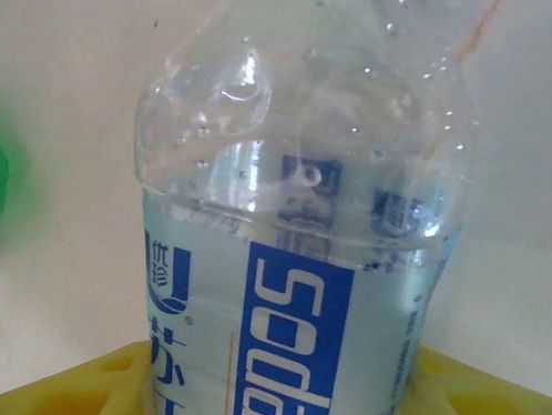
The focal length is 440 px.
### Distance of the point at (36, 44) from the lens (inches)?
6.8 inches.

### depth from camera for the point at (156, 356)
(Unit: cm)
8.0 centimeters.

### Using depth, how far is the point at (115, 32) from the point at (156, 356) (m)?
0.116 meters.

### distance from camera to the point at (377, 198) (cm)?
6.4 centimeters.

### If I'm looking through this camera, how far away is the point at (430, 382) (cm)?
7.4 centimeters.

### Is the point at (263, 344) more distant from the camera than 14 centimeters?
No.

